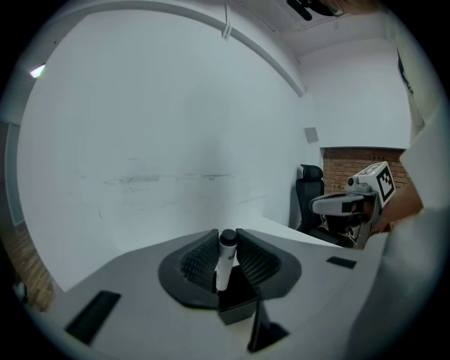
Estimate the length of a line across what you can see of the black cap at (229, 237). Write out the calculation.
True span ≈ 1.8 cm
Edge pixels: (219, 237), (237, 237)
Span in pixels = 237 − 219 = 18 px
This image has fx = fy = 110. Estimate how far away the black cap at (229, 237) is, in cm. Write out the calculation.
Depth = focal length × true span ÷ span in pixels = 110 × 1.8 ÷ 18 = 11.0 cm
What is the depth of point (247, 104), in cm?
53.5
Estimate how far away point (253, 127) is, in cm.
57.1
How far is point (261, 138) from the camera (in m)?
0.614
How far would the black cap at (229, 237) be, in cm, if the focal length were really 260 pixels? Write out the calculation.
Depth = focal length × true span ÷ span in pixels = 260 × 1.8 ÷ 18 = 26.0 cm
